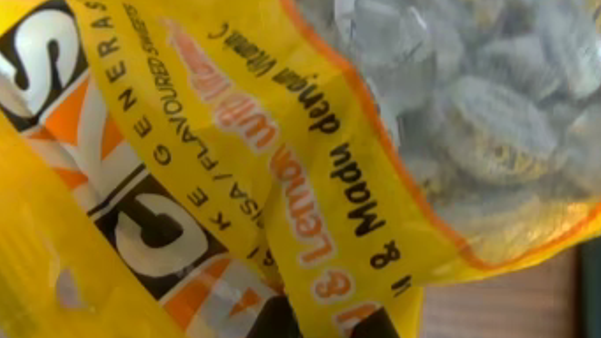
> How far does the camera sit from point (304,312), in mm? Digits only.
88
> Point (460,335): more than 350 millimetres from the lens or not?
no
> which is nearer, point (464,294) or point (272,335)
point (272,335)
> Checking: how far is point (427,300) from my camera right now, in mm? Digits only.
180
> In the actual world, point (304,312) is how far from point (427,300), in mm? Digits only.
101
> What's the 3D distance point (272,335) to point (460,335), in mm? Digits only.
120
